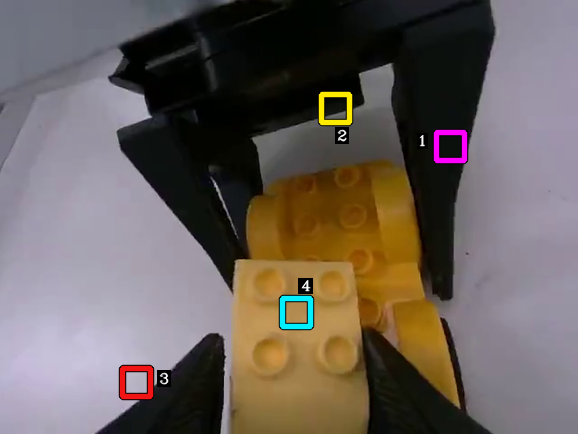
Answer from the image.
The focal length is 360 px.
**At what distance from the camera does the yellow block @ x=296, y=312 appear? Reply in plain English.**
It's about 8.6 cm away.

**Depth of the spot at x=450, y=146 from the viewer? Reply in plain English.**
Roughly 8.9 cm from the viewpoint.

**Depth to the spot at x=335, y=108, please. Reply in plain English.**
Approximately 13.1 cm.

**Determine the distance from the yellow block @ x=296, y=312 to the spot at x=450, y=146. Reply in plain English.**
Approximately 5.6 cm.

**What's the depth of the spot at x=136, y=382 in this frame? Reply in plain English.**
It's 14.6 cm away.

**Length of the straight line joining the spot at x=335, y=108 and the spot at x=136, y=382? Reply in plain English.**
Somewhere around 13.6 cm.

